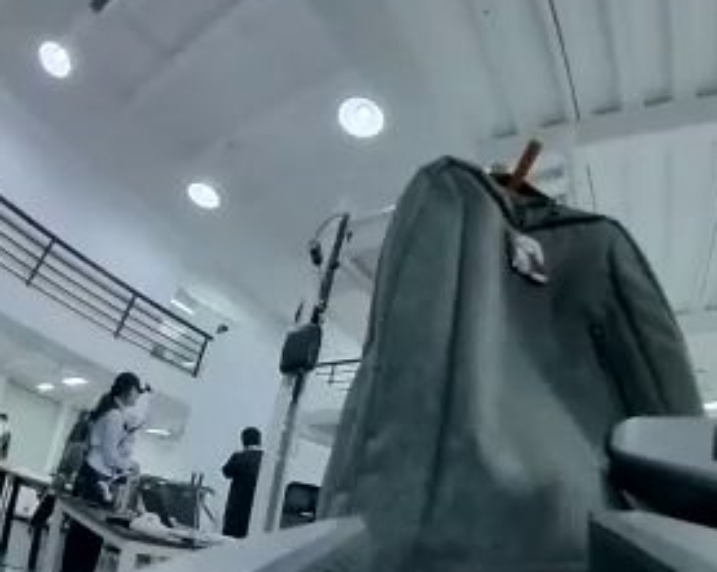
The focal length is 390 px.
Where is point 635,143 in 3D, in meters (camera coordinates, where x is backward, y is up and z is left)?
(-1.323, 0.640, -1.096)

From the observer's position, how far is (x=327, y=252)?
0.964 metres

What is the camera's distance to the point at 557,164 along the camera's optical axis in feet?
2.294

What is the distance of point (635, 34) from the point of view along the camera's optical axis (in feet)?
3.707

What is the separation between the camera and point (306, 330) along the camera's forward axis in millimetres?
795

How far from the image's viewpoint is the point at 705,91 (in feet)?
3.800

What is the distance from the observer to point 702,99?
1168 mm

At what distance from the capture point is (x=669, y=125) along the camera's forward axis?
1.214 metres

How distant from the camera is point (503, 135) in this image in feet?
5.614

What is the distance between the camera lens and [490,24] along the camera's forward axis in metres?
1.316

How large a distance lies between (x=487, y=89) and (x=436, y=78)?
223mm

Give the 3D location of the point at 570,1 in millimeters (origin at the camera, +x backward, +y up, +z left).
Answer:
(-1139, 1074, -681)

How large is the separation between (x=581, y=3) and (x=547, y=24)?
147 mm

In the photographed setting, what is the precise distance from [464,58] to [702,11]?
94.4 centimetres

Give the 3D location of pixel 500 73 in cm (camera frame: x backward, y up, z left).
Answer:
(-146.7, 89.8, -53.4)
